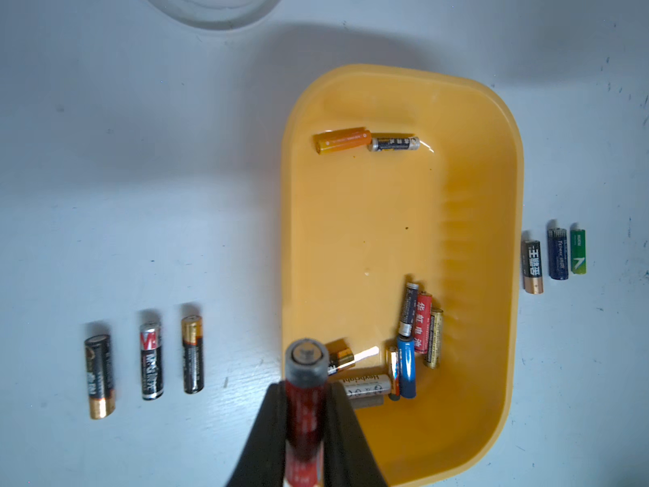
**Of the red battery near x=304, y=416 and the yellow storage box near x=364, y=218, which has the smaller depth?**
Going with the red battery.

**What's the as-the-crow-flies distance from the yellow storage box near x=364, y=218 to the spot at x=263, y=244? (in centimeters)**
Somewhere around 8.5 centimeters.

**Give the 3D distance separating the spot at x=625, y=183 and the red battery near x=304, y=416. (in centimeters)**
Best guess: 43.0 centimeters.

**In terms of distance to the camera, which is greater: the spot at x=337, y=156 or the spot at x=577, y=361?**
Looks like the spot at x=577, y=361.

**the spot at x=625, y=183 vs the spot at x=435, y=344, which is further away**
I'd go with the spot at x=625, y=183.

